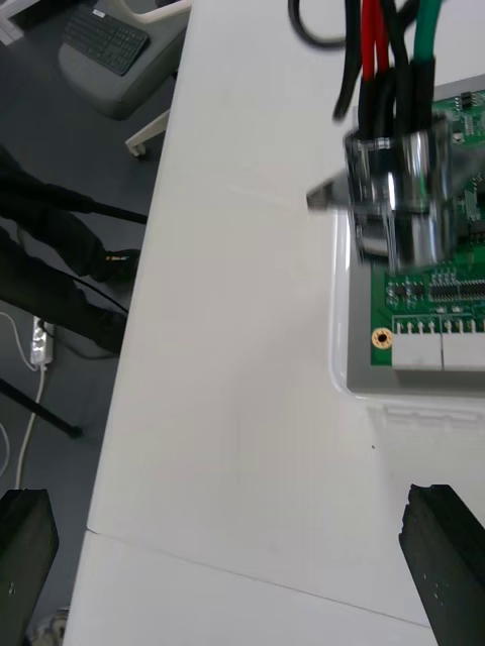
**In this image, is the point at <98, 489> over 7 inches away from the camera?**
yes

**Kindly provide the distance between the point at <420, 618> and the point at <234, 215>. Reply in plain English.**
The 3D distance between the point at <420, 618> and the point at <234, 215> comes to 14.3 inches.

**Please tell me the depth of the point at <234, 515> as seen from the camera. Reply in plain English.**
In this image, the depth of the point at <234, 515> is roughly 12.4 inches.

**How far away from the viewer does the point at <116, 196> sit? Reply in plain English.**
The depth of the point at <116, 196> is 57.5 inches.

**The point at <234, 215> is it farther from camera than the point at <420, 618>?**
yes

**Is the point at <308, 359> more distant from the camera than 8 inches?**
yes

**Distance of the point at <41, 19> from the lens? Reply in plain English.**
The depth of the point at <41, 19> is 87.4 inches.

